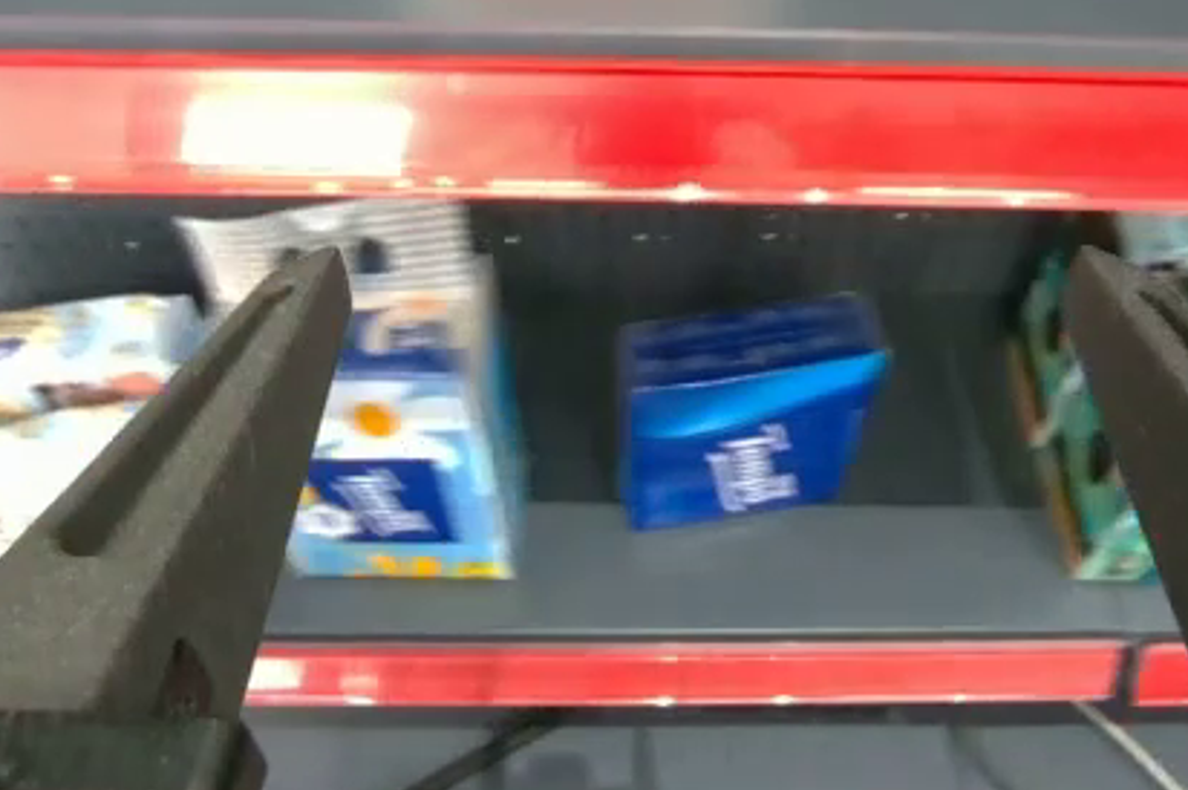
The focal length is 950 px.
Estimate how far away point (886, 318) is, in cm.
75.0
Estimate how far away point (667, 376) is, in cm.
52.8
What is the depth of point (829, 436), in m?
0.590
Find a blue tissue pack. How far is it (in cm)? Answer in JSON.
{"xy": [754, 399], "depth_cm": 54.3}
